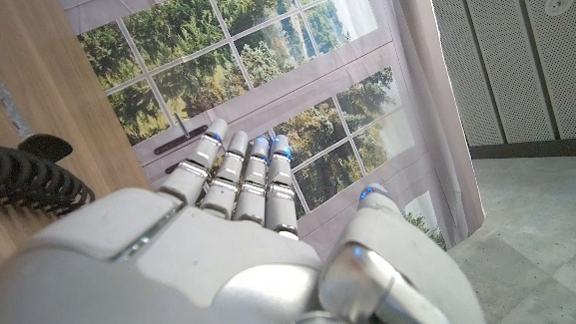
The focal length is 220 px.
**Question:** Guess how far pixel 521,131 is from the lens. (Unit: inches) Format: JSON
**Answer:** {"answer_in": 44.3}

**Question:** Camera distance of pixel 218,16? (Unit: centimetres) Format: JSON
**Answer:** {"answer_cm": 52.4}

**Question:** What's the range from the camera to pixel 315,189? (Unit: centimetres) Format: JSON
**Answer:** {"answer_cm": 60.1}

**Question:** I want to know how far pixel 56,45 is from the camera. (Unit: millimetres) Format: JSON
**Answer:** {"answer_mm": 363}

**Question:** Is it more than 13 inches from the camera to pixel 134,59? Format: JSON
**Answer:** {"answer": true}

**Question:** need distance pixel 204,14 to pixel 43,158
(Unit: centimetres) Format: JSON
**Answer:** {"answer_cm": 44.6}

